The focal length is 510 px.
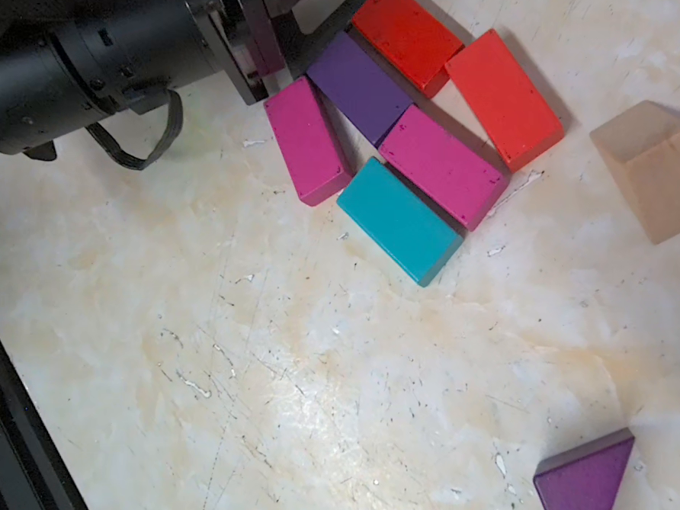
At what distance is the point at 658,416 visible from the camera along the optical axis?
19.5 cm

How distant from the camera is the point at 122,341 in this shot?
0.330m

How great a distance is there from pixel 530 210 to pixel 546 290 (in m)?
0.037

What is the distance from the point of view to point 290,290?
0.285 metres

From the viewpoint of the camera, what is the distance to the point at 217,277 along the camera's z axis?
1.009 ft

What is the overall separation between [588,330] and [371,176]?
12.4 cm

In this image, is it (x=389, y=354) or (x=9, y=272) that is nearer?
(x=389, y=354)

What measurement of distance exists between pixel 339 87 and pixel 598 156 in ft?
0.445

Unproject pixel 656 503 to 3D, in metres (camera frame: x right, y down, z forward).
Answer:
(0.130, 0.095, 0.190)

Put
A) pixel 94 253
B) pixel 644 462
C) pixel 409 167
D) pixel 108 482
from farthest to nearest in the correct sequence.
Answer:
pixel 94 253 → pixel 108 482 → pixel 409 167 → pixel 644 462

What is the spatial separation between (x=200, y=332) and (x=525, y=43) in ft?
0.747

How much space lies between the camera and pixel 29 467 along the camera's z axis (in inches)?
13.51

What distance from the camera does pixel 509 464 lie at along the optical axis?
0.719 ft

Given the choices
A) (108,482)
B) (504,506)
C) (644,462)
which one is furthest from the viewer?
(108,482)

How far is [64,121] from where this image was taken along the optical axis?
0.252 m

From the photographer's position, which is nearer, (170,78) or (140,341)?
(170,78)

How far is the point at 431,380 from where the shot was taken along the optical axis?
0.242 m

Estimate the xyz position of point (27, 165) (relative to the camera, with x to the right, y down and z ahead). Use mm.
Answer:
(-209, -57, 394)

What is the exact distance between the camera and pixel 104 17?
23.0 centimetres

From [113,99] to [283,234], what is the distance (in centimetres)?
9.7

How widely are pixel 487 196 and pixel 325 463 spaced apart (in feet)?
0.478

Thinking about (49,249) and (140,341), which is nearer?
(140,341)

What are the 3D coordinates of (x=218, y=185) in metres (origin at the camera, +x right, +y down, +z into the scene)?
(-0.068, -0.038, 0.318)
